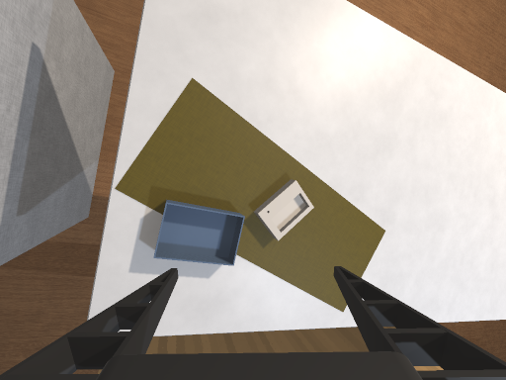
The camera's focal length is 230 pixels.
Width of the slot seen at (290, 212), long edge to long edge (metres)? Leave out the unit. 0.03
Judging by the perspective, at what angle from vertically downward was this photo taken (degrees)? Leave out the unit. 20
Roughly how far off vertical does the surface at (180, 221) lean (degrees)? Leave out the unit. 90
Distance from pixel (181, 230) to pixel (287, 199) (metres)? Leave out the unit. 0.18
